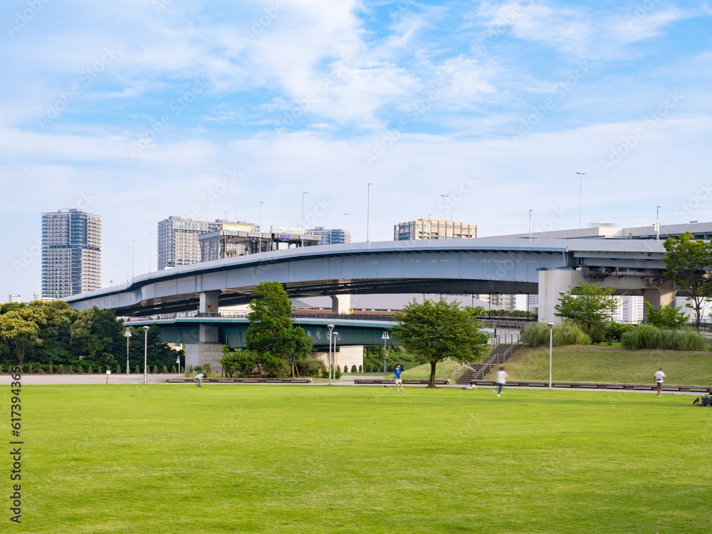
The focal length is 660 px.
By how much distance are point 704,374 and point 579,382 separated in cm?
813

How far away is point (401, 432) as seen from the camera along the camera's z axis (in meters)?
16.8

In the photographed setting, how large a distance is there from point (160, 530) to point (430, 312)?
35.4m

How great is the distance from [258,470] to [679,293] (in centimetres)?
7221

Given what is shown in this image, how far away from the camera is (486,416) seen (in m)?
21.2

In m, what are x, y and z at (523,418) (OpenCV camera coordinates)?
(5.24, 4.73, 20.61)

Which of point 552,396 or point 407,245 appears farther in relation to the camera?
point 407,245

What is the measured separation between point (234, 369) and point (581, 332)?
28.0 meters

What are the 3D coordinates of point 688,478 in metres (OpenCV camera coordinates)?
(5.64, 3.60, 11.20)

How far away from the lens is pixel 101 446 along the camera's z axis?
554 inches

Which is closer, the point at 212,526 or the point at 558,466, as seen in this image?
the point at 212,526

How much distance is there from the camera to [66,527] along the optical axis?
827cm

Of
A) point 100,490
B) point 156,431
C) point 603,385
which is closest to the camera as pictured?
point 100,490

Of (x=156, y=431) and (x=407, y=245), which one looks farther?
(x=407, y=245)

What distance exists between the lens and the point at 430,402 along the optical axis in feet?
90.2

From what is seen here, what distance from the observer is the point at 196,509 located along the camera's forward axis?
29.8 ft

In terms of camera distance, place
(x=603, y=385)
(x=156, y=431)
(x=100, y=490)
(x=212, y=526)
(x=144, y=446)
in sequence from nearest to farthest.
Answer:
(x=212, y=526) < (x=100, y=490) < (x=144, y=446) < (x=156, y=431) < (x=603, y=385)

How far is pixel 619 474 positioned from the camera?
37.9 ft

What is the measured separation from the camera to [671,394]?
117 feet

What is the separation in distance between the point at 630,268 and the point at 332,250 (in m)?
30.7

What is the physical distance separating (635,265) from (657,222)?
10.5m

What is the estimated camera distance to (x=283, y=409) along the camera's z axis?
23.4 meters

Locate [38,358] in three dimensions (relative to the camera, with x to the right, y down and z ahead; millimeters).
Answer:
(-38381, 11071, 79812)
